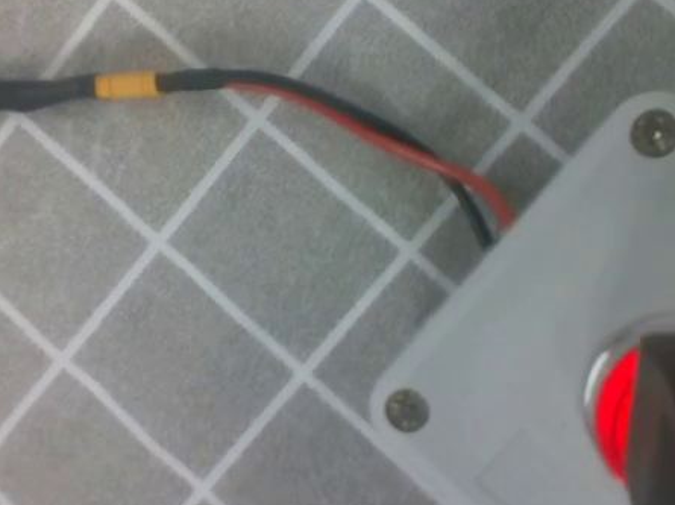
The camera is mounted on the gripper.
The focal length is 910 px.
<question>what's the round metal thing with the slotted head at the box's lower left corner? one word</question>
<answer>Screw</answer>
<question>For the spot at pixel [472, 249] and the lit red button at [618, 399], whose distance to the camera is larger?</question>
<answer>The spot at pixel [472, 249], I'd say.</answer>
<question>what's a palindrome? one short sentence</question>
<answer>A palindrome is a word or phrase that reads the same forwards and backwards.</answer>
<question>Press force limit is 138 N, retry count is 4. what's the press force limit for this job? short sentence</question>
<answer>The press force limit is 138 N.</answer>
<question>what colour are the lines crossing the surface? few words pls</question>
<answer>Light grey to white</answer>
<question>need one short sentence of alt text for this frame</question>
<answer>A grey box with a red button sits on a grid-patterned surface with a cable running out of it.</answer>
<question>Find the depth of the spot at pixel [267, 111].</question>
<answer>Estimated at 0.217 m.</answer>
